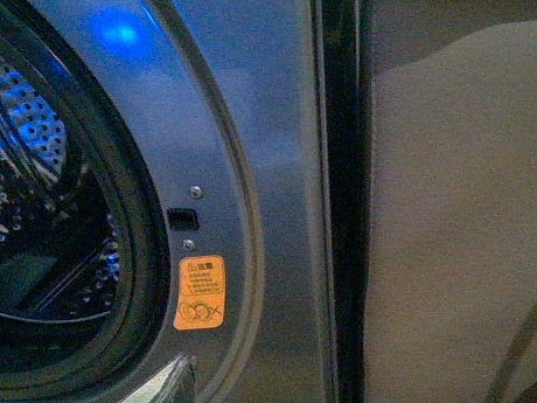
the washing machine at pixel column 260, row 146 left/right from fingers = left 5.2cm
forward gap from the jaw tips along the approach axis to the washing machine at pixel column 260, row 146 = 18.4cm
